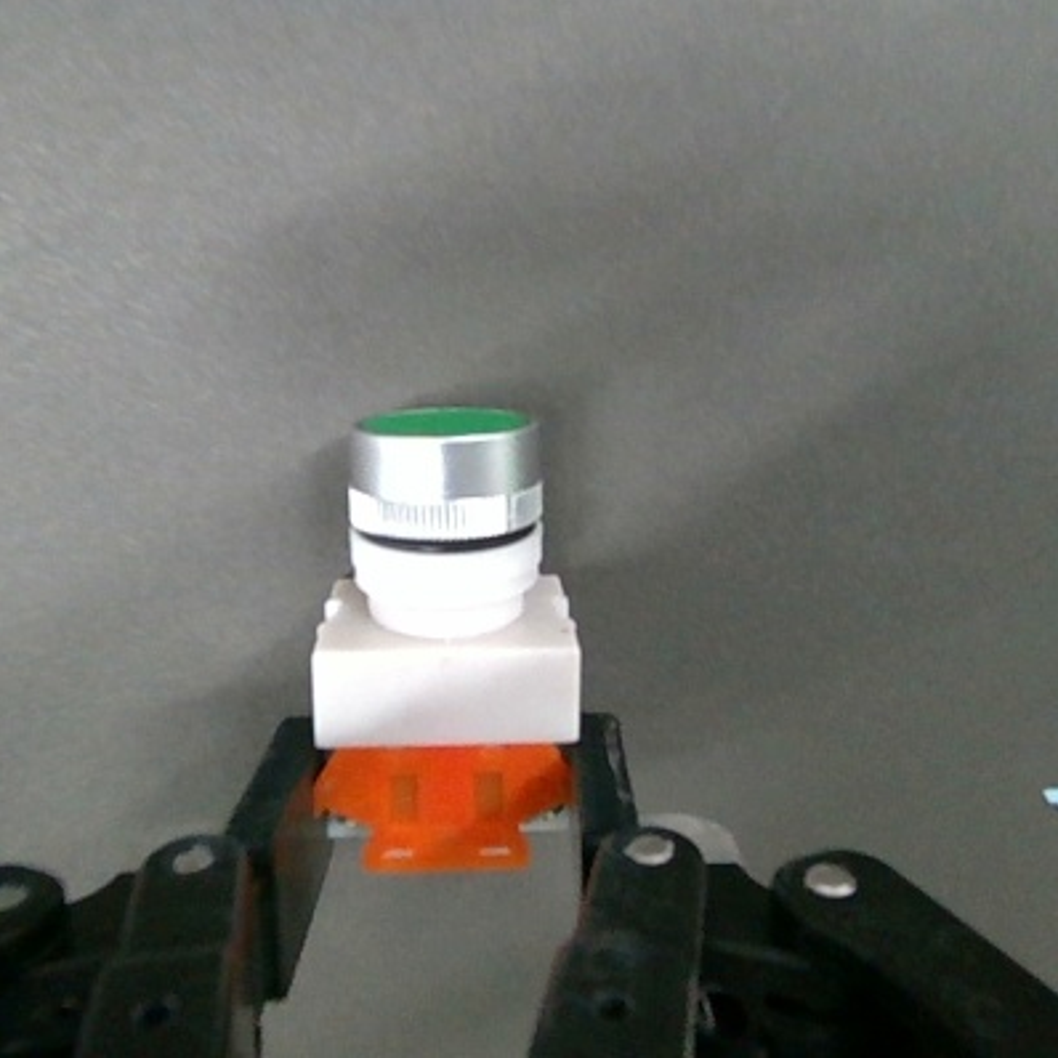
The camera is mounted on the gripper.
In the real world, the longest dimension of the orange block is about 3.4 cm.
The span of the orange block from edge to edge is 1.7 cm.
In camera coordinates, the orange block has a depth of 14.7 cm.
